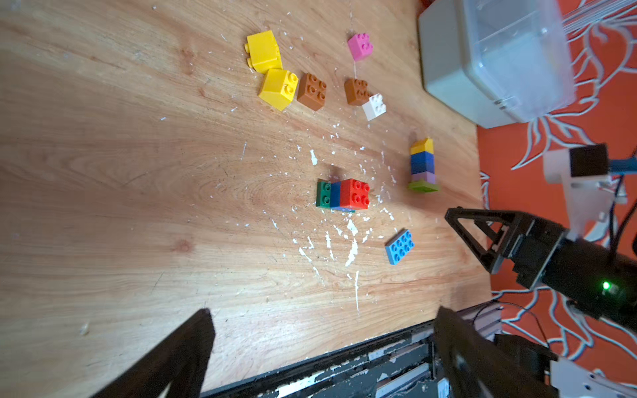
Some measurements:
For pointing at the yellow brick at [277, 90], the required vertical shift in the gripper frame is up.
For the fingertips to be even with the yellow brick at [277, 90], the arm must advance 21 centimeters.
